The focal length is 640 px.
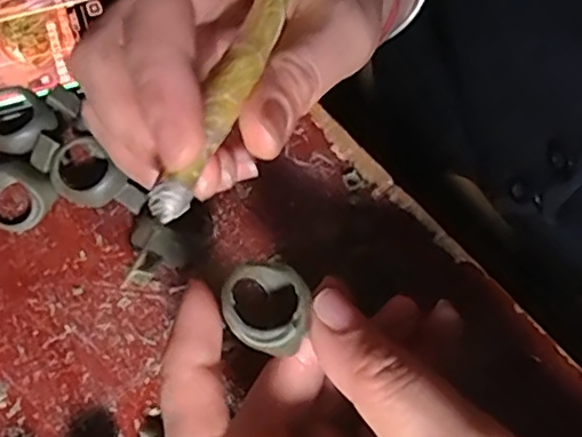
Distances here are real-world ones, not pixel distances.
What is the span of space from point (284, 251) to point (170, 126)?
0.095m

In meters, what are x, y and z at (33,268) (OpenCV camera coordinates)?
(-0.093, 0.018, 0.229)

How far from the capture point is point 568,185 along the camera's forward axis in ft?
0.792

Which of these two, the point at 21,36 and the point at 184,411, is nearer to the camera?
the point at 184,411

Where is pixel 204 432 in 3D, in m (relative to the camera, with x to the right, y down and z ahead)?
(-0.021, 0.051, 0.153)

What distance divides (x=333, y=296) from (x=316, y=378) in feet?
0.088

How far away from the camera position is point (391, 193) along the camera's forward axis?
0.247 meters

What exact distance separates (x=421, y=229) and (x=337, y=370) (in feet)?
0.293

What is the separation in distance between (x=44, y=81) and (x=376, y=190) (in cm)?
13.7

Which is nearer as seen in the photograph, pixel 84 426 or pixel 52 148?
pixel 84 426

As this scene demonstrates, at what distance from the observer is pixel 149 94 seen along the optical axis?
15.1cm

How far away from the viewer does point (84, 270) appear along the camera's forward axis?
0.229 metres

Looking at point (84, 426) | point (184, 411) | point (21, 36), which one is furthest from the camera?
point (21, 36)

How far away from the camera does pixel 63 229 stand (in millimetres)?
235

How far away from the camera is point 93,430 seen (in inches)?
8.17

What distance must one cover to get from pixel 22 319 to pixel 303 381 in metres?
0.105

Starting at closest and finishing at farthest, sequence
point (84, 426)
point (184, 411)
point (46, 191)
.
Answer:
point (184, 411)
point (84, 426)
point (46, 191)

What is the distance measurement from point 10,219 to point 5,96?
48 mm

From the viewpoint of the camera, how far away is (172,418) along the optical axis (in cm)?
15.6

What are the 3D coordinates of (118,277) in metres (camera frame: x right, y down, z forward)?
(-0.062, 0.021, 0.228)

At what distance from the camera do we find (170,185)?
153 millimetres

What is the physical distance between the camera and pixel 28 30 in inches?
10.13

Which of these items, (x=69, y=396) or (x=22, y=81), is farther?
(x=22, y=81)
